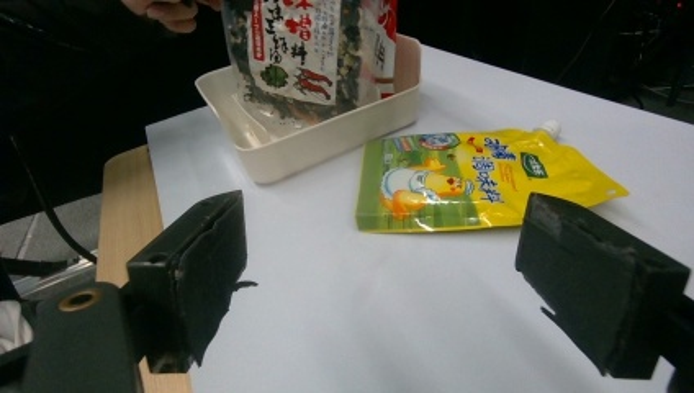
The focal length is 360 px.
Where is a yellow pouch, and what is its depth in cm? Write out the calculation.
Position in the image: (475, 179)
Endpoints: (360, 187), (602, 171)
Span in the image = sqrt((602 - 360)^2 + (187 - 171)^2) = 243 px
Real span: about 20.1 cm
Depth = focal length * real span / span in the image = 360 * 20.1 / 243 = 29.8 cm
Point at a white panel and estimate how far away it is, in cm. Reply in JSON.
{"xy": [315, 287], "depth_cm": 26.7}
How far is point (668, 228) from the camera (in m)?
0.259
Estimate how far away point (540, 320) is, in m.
0.220
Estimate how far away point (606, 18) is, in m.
1.219
